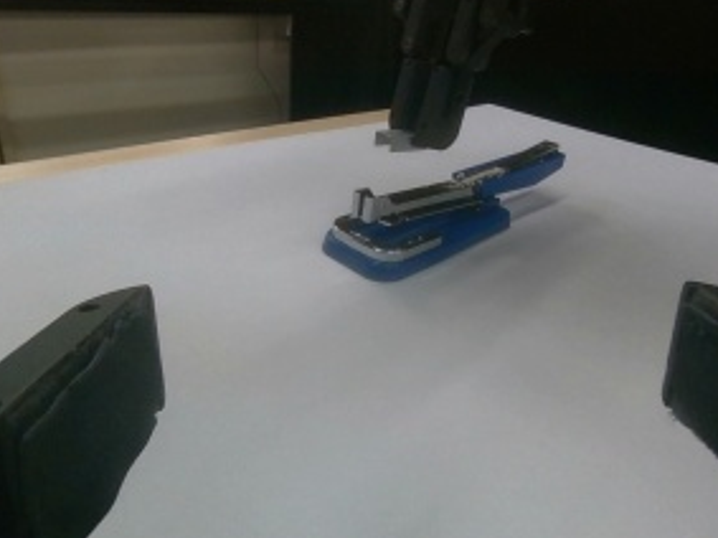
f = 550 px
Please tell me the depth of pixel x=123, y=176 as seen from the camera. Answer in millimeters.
392
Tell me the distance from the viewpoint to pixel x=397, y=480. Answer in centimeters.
18.6
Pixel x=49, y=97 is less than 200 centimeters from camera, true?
yes
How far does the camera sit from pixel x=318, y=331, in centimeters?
25.6
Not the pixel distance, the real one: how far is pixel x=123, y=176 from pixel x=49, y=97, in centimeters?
118.0
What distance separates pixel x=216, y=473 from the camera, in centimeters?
18.2
